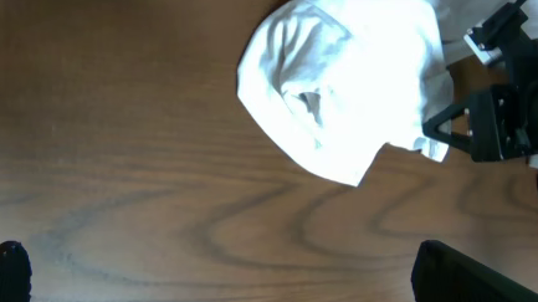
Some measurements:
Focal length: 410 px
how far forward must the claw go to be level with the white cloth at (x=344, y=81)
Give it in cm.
26.5 centimetres

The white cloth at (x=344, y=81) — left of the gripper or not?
nope

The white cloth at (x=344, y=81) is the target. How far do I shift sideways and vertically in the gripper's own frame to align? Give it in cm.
right: 11.5 centimetres, down: 5.4 centimetres

